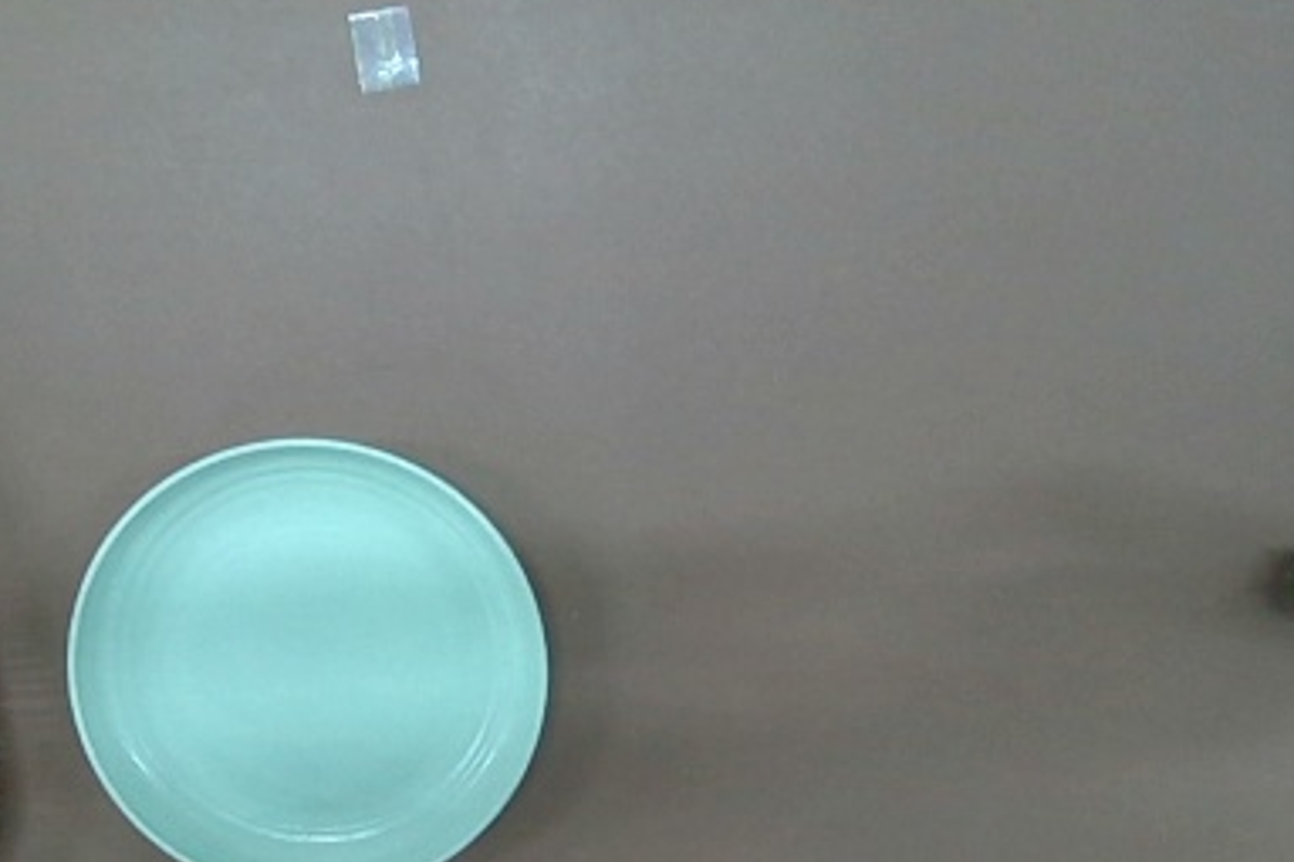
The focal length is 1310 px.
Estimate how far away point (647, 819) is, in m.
0.576
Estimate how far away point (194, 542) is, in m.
0.547
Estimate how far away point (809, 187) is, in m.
0.521
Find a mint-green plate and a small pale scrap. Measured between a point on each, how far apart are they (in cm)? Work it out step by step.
Mint-green plate: at (305, 630), depth: about 55.6 cm
Small pale scrap: at (383, 35), depth: about 51.1 cm
Offset across the image: about 23.8 cm
Depth offset = 55.6 - 51.1 = 4.5 cm
Total distance = sqrt(offset across the image^2 + depth offset^2) = sqrt(23.8^2 + 4.5^2) = 24.2 cm
